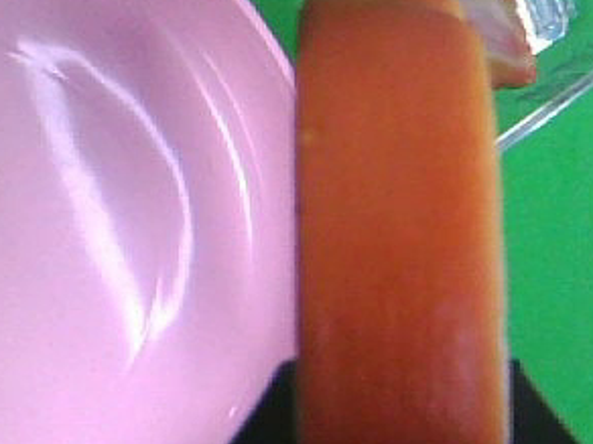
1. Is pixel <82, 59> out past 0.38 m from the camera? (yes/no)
No
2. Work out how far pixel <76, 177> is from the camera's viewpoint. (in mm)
285
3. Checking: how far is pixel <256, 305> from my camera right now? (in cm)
31.2
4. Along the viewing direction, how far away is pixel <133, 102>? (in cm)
29.1
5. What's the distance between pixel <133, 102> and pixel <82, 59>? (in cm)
1.8
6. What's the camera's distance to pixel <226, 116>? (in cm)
30.2
